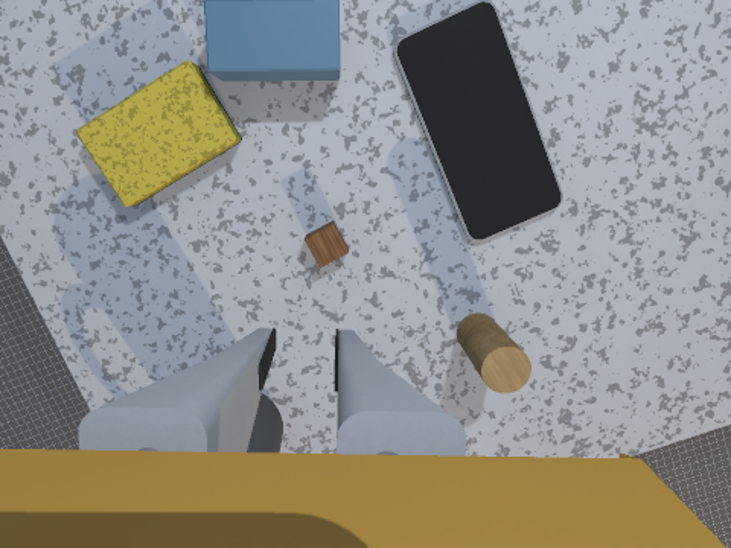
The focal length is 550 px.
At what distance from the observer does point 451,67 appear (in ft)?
1.30

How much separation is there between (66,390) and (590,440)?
3.946 feet

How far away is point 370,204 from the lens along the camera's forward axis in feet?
1.39

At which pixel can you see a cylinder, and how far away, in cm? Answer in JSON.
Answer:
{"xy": [494, 353], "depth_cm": 37.0}

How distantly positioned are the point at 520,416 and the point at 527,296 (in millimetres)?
104

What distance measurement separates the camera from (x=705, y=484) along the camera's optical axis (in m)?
1.40

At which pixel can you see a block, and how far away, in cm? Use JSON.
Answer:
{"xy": [326, 244], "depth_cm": 40.3}

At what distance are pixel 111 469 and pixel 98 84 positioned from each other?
399mm

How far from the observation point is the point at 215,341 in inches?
17.32

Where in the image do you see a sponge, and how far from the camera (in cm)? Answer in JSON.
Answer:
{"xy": [159, 134], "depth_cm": 37.7}

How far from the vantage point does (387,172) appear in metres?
0.42

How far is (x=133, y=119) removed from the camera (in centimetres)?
37.4

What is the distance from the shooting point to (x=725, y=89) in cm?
41.8

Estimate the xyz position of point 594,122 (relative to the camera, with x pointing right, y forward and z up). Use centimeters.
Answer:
(17.0, 41.8, 11.3)

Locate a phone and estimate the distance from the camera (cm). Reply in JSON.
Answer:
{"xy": [478, 121], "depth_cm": 40.5}

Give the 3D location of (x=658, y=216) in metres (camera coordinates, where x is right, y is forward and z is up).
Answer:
(0.225, 0.436, 0.044)

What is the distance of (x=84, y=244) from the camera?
0.42 m

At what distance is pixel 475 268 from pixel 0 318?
1.22 metres
